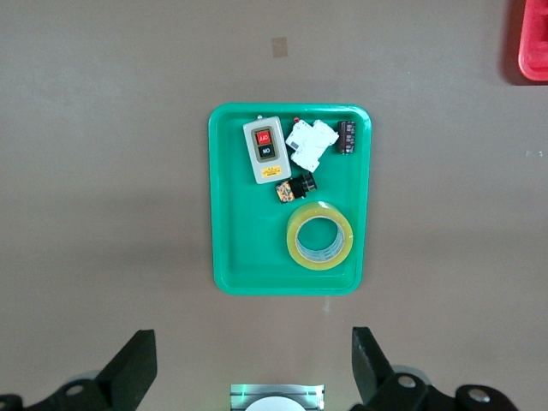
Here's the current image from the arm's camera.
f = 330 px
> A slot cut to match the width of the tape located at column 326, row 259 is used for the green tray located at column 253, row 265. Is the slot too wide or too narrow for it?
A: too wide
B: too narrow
B
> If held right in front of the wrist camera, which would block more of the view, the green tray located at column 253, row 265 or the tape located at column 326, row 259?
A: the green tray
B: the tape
A
